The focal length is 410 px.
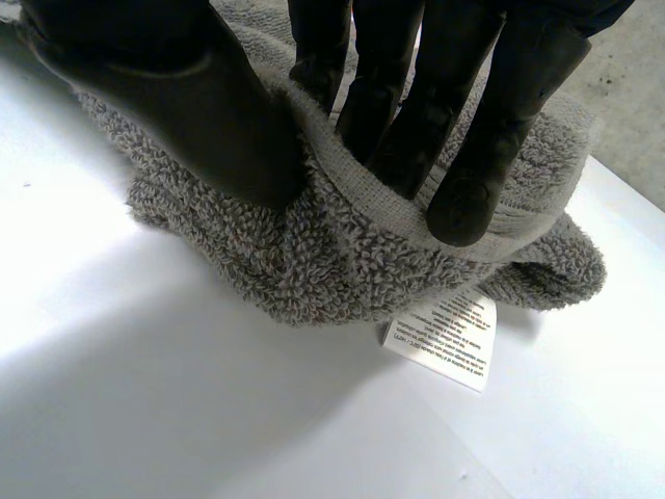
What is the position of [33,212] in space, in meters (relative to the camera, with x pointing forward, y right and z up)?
(0.135, -0.098, 0.011)

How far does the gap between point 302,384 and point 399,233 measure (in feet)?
0.191

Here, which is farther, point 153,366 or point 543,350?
point 543,350

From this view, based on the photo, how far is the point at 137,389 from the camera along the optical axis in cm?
11.4

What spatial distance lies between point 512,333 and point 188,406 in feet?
0.461

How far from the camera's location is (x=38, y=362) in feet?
0.359

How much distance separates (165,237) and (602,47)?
593mm

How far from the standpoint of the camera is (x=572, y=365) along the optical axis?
0.191m

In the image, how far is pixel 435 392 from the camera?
0.149 metres

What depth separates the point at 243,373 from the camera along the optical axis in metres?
0.127

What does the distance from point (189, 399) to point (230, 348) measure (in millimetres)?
19

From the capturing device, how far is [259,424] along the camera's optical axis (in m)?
0.120

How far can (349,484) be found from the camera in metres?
0.119

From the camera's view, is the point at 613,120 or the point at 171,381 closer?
the point at 171,381

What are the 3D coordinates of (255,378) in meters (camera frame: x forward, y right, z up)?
(0.127, -0.023, -0.041)

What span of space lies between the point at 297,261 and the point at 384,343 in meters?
0.053

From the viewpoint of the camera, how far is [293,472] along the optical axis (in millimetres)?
115

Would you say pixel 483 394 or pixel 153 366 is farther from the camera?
pixel 483 394

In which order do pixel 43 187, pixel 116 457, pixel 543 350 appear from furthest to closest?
1. pixel 543 350
2. pixel 43 187
3. pixel 116 457

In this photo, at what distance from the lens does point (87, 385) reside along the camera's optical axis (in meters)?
0.111

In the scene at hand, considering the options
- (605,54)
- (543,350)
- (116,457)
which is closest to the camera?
(116,457)

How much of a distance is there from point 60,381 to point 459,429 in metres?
0.127

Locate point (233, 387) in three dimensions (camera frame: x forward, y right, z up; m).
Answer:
(0.124, -0.029, -0.043)
